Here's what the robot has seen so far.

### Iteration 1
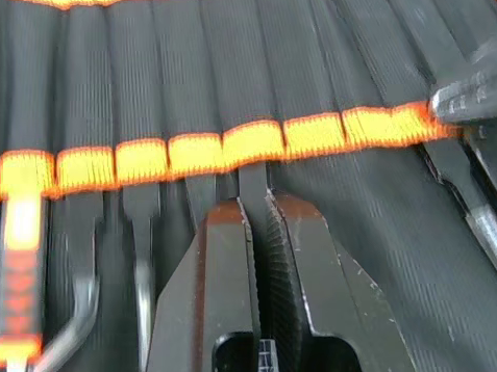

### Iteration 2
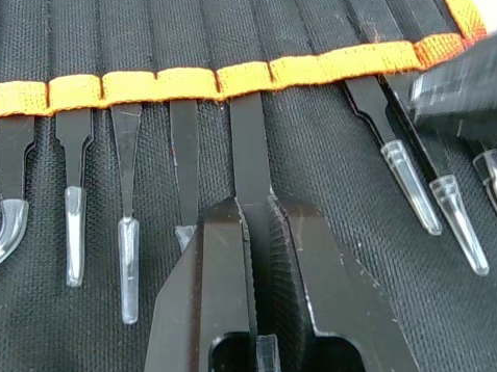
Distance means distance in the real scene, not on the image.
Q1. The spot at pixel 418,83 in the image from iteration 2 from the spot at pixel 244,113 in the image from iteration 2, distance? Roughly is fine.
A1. 48 mm.

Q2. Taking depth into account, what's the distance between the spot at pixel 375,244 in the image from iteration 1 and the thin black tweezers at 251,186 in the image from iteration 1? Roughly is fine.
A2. 33 mm.

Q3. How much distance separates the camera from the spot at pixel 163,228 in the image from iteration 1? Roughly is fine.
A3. 99 mm.

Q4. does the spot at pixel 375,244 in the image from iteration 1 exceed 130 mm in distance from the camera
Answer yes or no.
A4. No.

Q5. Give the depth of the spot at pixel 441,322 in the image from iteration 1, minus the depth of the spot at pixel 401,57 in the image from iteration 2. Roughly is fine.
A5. -28 mm.

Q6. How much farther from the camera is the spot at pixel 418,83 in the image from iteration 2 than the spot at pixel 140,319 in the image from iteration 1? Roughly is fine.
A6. 21 mm.

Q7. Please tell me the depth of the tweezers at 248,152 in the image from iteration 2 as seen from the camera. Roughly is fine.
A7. 110 mm.

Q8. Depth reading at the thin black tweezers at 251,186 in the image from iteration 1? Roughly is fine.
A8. 102 mm.

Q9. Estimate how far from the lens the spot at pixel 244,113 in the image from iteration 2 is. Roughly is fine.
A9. 114 mm.

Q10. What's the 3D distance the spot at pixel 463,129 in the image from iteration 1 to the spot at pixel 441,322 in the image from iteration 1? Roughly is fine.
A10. 52 mm.

